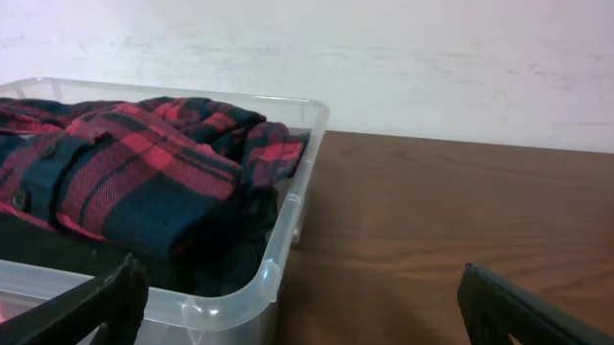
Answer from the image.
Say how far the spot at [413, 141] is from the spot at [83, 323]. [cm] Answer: Looks like 58.7 cm.
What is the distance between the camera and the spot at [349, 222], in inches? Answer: Maybe 15.1 in.
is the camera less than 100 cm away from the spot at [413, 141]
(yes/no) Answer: yes
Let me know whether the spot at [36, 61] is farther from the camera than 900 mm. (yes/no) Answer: no
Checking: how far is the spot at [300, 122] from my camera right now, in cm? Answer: Looks like 34.8 cm.
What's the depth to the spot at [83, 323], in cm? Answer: I'd say 6.8 cm.
